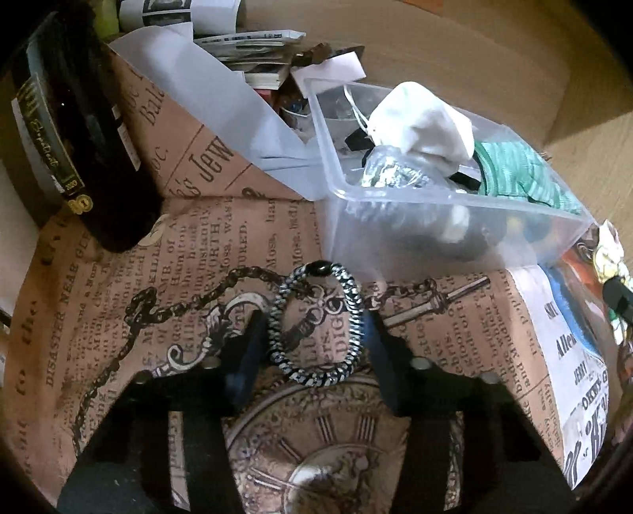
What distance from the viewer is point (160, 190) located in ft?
0.568

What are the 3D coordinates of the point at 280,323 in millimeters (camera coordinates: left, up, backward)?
(19, -36, -124)

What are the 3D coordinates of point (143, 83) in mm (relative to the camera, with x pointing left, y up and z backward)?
(112, 111, -96)

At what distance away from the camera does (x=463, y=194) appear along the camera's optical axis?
0.086 m

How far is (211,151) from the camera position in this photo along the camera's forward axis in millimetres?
133

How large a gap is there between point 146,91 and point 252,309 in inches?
6.23

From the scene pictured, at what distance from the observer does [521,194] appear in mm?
129

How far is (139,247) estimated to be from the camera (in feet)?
0.476

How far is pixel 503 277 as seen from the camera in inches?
5.93

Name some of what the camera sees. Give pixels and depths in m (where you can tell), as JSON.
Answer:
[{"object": "brown vintage newsprint sheet", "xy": [190, 277], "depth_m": 0.136}, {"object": "dark bottle", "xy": [71, 131]}]

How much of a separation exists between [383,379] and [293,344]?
0.174ft

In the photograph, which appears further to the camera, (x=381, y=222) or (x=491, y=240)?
(x=491, y=240)

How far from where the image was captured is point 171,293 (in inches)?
5.02

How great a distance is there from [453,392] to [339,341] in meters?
0.070

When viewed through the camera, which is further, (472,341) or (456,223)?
(472,341)

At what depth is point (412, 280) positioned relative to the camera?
14.4cm

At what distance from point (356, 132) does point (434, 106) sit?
133mm
